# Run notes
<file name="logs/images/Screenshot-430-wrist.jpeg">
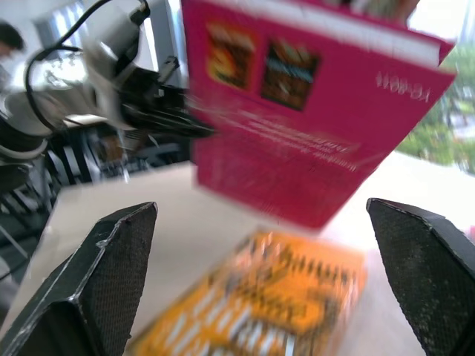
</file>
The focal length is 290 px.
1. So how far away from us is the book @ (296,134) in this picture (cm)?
That's 22.8 cm.
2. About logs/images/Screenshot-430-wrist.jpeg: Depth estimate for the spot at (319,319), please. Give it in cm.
Maybe 23.8 cm.
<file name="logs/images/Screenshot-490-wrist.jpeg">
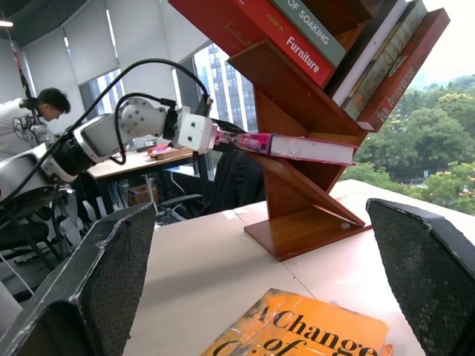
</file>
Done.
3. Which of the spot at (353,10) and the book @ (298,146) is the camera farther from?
the spot at (353,10)
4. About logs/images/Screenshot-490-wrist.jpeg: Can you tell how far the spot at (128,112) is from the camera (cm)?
It's 40.2 cm away.
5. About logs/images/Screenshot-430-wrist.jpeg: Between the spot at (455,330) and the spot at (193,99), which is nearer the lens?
The spot at (455,330) is closer.
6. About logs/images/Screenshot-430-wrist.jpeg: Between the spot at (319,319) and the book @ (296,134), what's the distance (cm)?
Best guess: 15.4 cm.
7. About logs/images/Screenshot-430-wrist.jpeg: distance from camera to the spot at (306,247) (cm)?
The depth is 32.0 cm.
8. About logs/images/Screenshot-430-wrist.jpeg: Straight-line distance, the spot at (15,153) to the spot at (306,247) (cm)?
Roughly 35.3 cm.
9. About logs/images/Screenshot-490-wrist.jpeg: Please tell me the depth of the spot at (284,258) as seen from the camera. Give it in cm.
Its depth is about 47.4 cm.
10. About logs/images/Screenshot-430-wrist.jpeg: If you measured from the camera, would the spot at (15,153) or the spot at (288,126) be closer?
Closer: the spot at (288,126)
